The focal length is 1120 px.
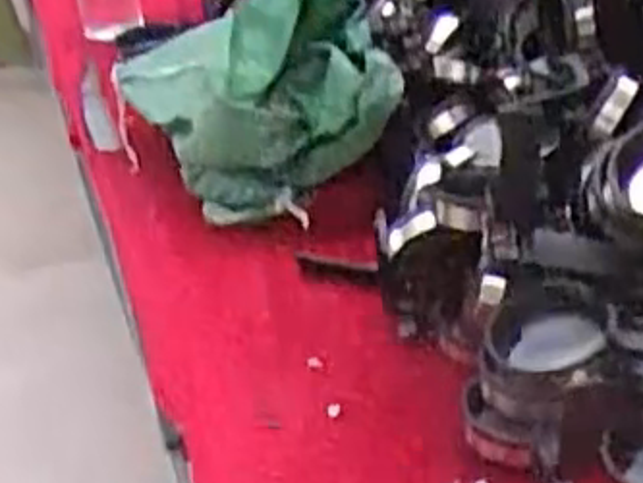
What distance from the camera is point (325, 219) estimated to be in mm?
790

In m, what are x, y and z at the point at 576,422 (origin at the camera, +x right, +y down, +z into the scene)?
(0.135, 0.095, 0.589)

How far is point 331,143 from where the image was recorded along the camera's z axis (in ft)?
2.58

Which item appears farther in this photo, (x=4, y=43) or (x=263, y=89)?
(x=4, y=43)

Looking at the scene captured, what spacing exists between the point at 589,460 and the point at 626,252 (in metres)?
0.11

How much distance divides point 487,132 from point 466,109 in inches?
4.00

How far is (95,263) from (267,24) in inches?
55.18

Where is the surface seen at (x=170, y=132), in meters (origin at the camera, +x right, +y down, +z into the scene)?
(-0.115, -0.083, 0.857)

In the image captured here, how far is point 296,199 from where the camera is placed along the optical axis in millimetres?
799

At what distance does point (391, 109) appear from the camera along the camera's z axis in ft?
2.58

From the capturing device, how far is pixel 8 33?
9.247 ft

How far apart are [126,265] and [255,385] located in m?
0.27

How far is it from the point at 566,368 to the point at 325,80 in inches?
13.08

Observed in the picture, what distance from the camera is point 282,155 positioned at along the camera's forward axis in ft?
2.61

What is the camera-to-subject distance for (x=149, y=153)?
0.90 metres

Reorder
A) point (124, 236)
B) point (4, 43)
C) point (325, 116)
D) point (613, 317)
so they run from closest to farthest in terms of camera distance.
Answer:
point (613, 317), point (325, 116), point (124, 236), point (4, 43)

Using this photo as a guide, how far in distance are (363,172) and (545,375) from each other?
0.24 m

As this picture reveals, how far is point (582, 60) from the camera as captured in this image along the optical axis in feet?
2.43

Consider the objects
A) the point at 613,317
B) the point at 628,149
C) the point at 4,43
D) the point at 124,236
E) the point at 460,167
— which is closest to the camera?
the point at 613,317

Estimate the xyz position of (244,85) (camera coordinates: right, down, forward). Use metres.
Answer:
(-0.058, -0.117, 0.845)

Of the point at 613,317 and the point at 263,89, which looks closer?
the point at 613,317

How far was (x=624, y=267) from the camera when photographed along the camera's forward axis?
600 mm
